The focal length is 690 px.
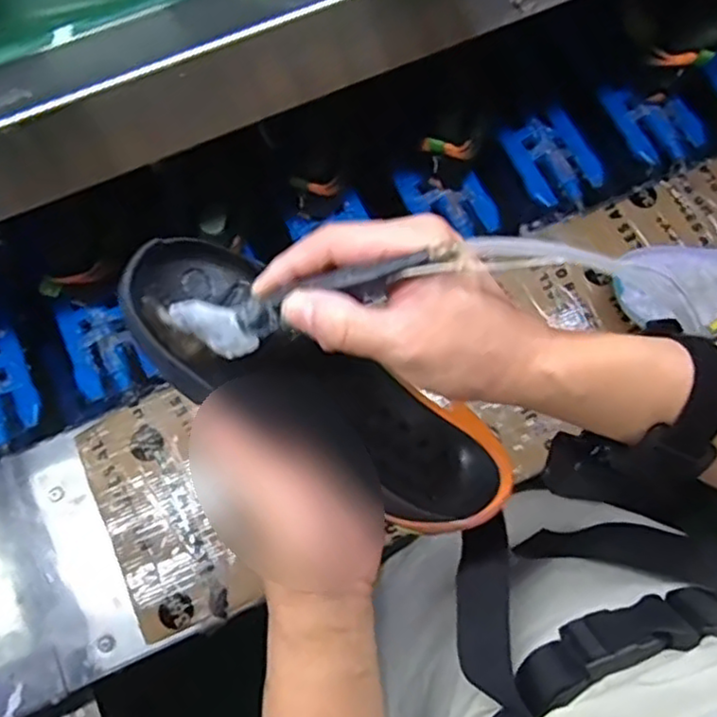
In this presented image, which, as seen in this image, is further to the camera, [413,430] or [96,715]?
[96,715]

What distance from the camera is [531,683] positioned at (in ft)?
1.121

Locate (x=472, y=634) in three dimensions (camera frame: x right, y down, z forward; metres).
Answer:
(0.061, 0.147, 0.370)

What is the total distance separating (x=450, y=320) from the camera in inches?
12.23

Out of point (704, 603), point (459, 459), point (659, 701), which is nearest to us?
point (659, 701)

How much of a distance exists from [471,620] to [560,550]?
13.4cm

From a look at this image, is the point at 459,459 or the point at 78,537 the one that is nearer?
the point at 459,459

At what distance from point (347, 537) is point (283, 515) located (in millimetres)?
39

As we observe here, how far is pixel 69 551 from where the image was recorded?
693 mm

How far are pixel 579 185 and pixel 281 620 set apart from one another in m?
0.683

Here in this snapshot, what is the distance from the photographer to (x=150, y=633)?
0.662 m

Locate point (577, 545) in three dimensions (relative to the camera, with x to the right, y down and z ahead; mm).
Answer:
(151, 129, 477)

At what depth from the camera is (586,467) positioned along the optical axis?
37.3cm

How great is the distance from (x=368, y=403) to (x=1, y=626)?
0.506 metres

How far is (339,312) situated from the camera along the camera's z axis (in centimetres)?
31.0

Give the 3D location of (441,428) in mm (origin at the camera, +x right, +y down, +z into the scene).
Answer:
(50, 43, 420)

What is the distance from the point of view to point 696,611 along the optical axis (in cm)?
34.2

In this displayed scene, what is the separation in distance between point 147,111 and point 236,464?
58.1cm

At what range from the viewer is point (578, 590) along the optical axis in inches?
15.61

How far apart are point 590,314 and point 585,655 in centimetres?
48.8

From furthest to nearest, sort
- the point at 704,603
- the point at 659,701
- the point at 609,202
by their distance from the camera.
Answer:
the point at 609,202, the point at 704,603, the point at 659,701

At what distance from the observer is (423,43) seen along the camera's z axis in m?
0.844
